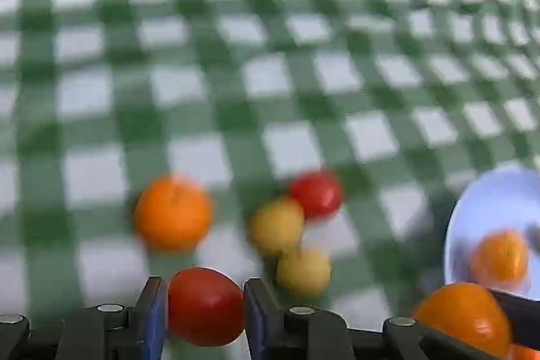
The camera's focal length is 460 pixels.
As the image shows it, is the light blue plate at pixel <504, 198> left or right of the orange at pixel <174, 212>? right
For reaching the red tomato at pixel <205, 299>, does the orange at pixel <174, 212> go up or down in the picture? down
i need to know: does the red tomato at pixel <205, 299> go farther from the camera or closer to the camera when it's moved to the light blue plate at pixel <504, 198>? farther
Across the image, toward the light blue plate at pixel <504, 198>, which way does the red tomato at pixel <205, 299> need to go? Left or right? right
